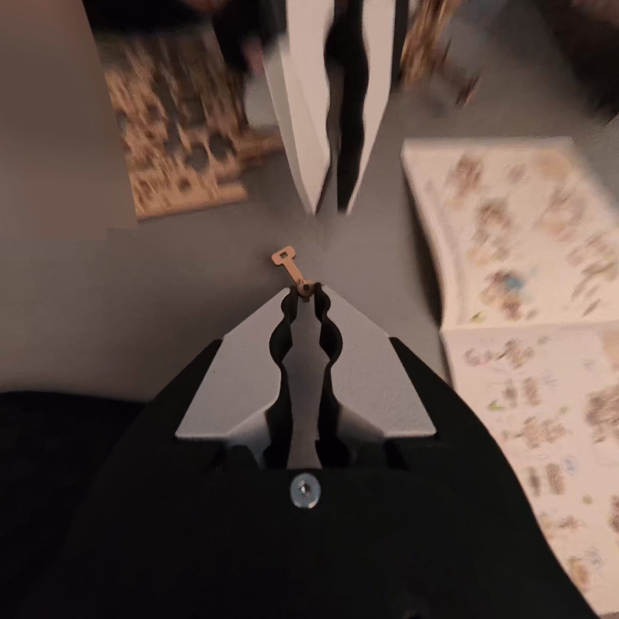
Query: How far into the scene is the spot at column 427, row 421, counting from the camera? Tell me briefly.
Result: Close to 6.7 centimetres.
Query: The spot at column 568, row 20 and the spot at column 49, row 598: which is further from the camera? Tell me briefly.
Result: Probably the spot at column 568, row 20.
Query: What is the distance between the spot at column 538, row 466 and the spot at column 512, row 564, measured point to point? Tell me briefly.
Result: About 15.8 centimetres apart.
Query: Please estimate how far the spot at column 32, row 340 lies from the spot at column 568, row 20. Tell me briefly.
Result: About 49.7 centimetres, straight-line.
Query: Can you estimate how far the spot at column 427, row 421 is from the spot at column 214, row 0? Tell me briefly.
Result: That's roughly 22.6 centimetres.
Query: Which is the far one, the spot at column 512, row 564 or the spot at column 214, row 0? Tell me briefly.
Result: The more distant is the spot at column 214, row 0.
